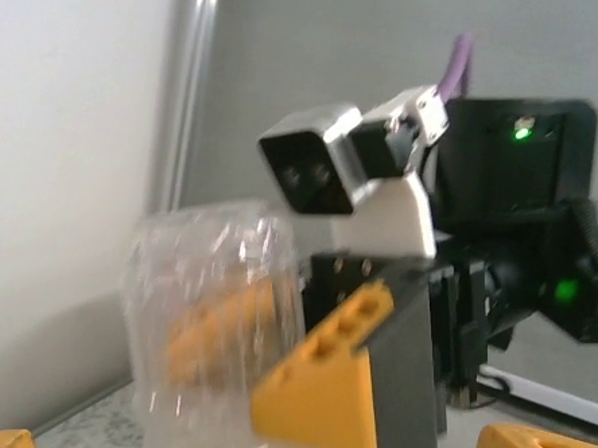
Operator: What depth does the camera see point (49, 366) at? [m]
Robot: 0.798 m, roughly.
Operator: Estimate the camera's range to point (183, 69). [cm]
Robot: 87.6 cm from the camera.
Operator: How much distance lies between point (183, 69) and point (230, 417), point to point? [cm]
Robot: Around 79.4 cm, point to point.
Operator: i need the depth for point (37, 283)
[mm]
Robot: Depth: 736 mm.
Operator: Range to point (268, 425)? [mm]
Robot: Roughly 159 mm.
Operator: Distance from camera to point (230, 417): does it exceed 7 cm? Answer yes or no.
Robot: yes
